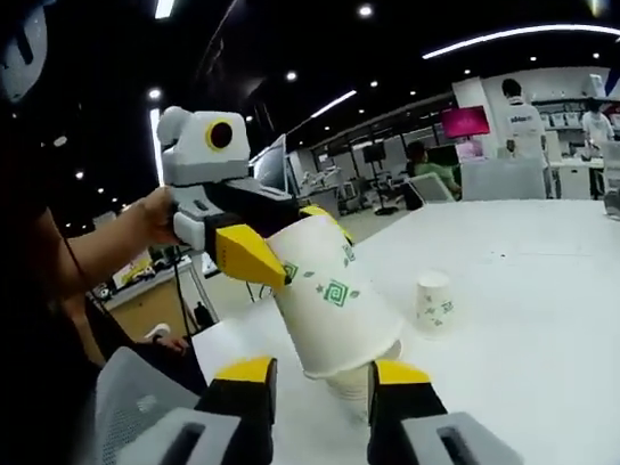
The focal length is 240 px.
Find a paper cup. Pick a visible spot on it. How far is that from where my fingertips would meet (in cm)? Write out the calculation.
Where the fingertips would meet: at (339, 342), depth: about 12.8 cm
Paper cup: at (343, 326), depth: about 12.5 cm
Forward = object depth - fingertip depth = 12.5 - 12.8 = -0.3 cm
Right of the fingertips: about 0.2 cm
Down from the fingertips: about -1.1 cm
Distance = sqrt(forward^2 + right^2 + down^2) = sqrt((-0.3)^2 + 0.2^2 + (-1.1)^2) = 1.2 cm
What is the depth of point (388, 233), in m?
0.895
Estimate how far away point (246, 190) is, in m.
0.207
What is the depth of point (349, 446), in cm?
18.7
